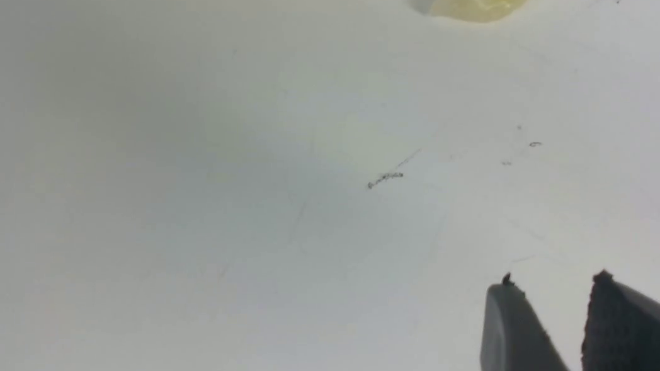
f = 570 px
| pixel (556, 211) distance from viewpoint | 22.9 cm |
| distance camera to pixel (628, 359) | 9.1 cm |
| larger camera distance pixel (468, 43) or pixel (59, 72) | pixel (59, 72) |
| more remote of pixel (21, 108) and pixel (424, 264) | pixel (21, 108) |
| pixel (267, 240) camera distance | 26.3 cm |
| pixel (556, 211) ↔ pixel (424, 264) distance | 5.7 cm |
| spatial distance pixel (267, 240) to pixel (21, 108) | 17.4 cm |
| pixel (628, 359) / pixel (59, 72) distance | 32.0 cm |
